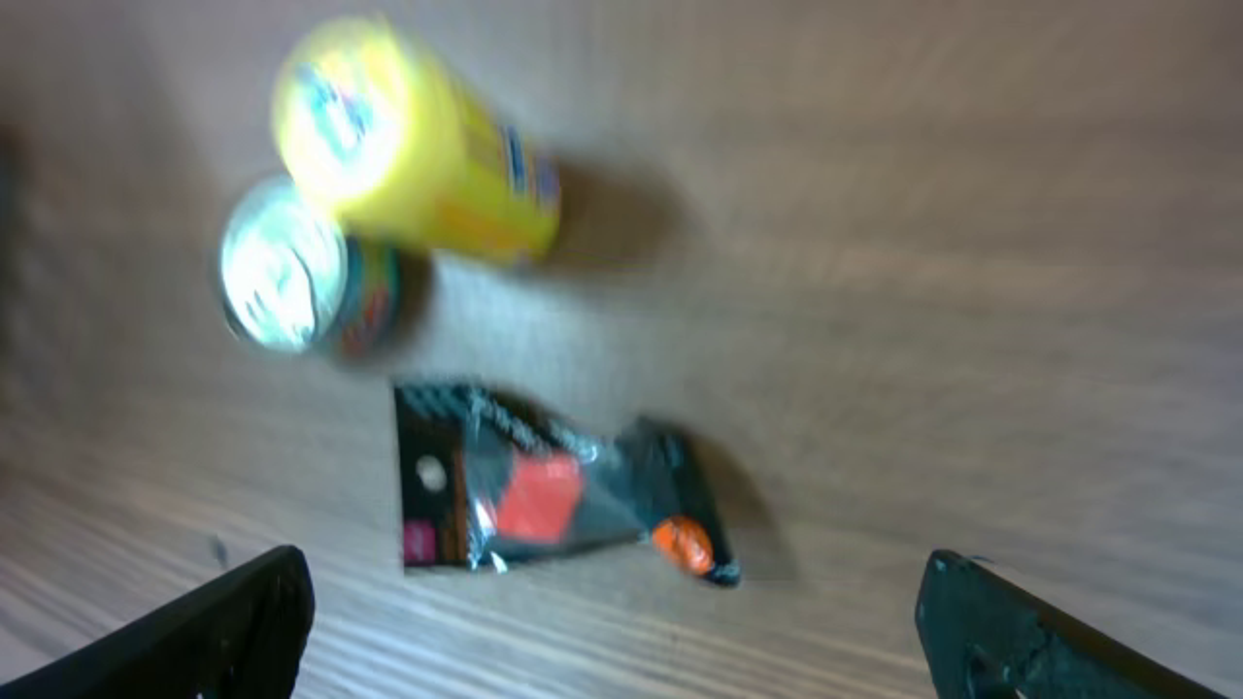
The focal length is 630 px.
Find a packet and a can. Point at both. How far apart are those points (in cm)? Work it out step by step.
Packet: at (525, 492), depth ≈ 22.0 cm
Can: at (403, 156), depth ≈ 17.2 cm
Offset across the image ≈ 10.7 cm
Depth offset = 22.0 - 17.2 = 4.8 cm
Total distance = sqrt(offset across the image^2 + depth offset^2) = sqrt(10.7^2 + 4.8^2) = 11.7 cm
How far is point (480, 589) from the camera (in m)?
0.256
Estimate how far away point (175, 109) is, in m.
0.344
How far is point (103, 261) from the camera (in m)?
0.358
